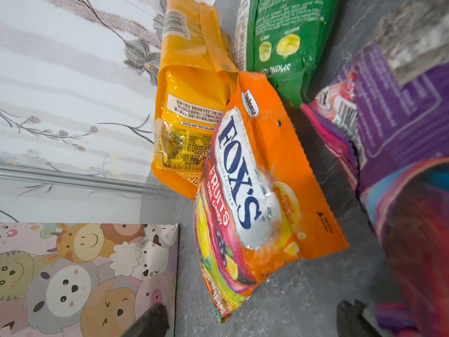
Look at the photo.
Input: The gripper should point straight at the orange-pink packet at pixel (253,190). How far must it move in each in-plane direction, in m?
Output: right by 0.004, up by 0.037
